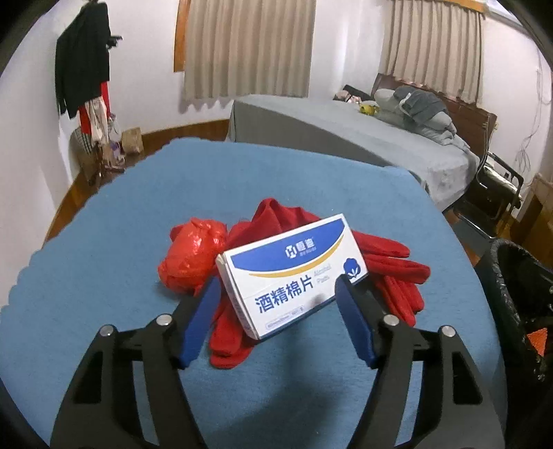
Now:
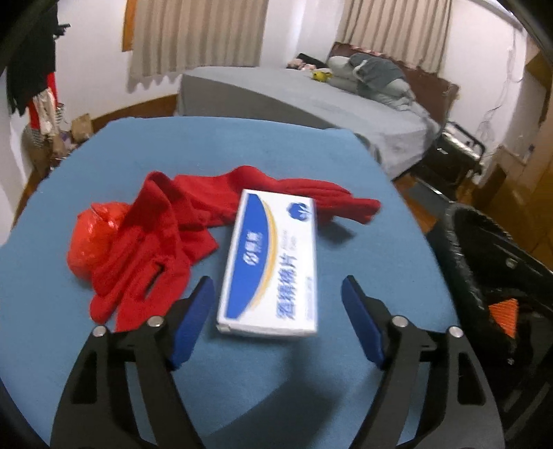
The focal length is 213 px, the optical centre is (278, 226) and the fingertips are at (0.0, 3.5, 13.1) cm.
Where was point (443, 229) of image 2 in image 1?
[490, 262]
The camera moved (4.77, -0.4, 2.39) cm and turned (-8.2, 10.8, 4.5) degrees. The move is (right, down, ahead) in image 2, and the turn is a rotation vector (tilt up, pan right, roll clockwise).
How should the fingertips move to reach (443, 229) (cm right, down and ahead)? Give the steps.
Match in image 1: (490, 262)
Lens distortion: too large to triangulate
Depth by eye: about 21.7 cm
Right of the camera: about 21.6 cm
Down from the camera: about 0.3 cm
Offset = (right, down, depth) - fingertips = (21.6, 0.3, 21.7) - (0.0, 3.5, 13.1) = (21.6, -3.2, 8.6) cm
Between the fingers? no
